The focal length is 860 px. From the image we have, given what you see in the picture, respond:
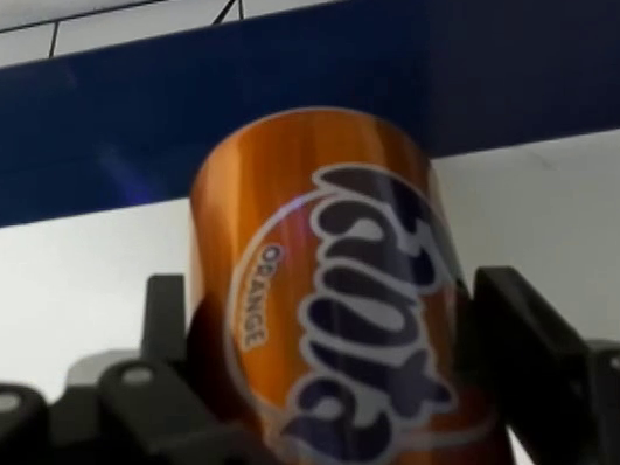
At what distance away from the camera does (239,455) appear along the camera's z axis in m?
0.10

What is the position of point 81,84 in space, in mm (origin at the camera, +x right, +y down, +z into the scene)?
(-67, -44, 245)

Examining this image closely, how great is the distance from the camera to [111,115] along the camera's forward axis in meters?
0.23

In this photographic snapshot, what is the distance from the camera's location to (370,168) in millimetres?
157

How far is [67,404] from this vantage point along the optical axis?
0.400 feet

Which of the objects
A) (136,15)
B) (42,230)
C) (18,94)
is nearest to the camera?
(42,230)

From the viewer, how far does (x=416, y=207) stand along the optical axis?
0.16m

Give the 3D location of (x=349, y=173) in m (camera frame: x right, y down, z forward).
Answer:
(0.007, -0.010, 0.155)

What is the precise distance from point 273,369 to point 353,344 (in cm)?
1.2

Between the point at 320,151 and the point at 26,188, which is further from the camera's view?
the point at 26,188

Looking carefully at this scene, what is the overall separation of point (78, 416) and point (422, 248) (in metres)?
0.06

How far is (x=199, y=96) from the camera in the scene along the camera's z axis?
0.23 metres

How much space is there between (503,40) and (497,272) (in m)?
0.09

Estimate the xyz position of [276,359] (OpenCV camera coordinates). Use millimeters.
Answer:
(-5, 19, 131)

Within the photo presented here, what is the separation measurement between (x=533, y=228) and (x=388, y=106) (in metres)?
0.05

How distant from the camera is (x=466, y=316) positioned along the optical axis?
0.15 m

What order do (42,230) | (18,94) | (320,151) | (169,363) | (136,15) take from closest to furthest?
(169,363) < (320,151) < (42,230) < (18,94) < (136,15)

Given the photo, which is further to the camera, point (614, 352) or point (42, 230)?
point (42, 230)

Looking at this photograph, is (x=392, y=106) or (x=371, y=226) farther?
(x=392, y=106)

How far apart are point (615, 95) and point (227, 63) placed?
0.10 metres

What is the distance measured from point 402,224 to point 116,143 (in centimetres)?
10.2

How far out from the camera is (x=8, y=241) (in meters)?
0.21

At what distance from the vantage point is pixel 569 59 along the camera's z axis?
0.23 metres
